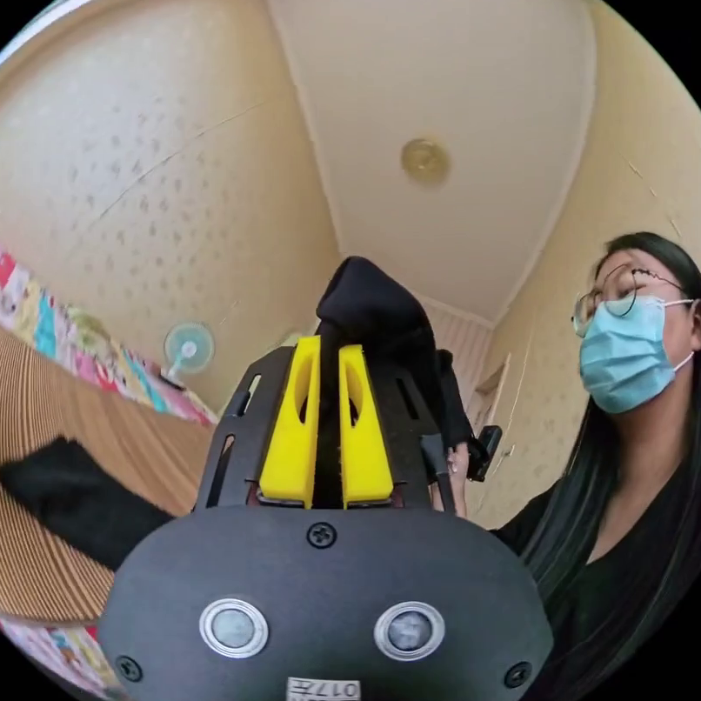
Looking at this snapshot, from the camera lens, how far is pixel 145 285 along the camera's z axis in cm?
135.6

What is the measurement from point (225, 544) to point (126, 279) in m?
1.977

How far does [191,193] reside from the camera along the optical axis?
1397mm

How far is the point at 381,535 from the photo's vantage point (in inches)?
1.89

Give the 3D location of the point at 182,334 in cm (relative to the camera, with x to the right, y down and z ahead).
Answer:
(-126.4, -11.7, 158.4)

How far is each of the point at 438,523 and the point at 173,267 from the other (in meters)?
2.114

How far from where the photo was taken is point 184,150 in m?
1.174

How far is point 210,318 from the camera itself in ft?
6.515

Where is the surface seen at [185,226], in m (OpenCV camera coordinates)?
(-1.250, -0.952, 1.474)

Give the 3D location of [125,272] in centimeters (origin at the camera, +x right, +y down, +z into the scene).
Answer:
(-152.8, -53.0, 118.5)

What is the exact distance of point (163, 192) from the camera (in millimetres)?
1209

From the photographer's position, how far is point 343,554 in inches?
1.74

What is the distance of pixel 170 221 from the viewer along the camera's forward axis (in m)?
1.353

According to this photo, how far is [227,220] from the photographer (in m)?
1.775
